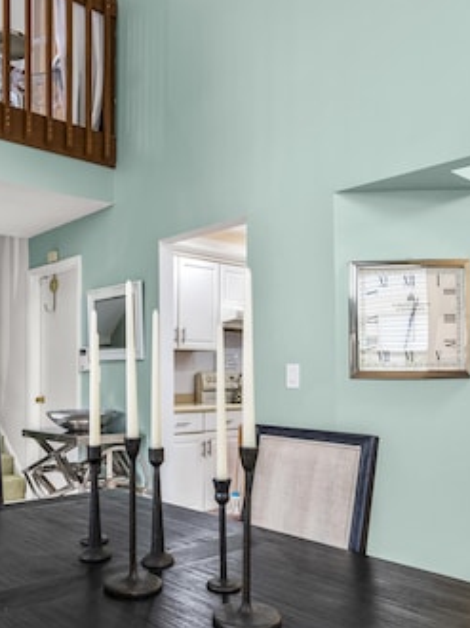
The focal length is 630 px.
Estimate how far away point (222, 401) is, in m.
1.09
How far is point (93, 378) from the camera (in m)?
1.37
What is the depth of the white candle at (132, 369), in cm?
127.1
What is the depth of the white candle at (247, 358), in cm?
107.2
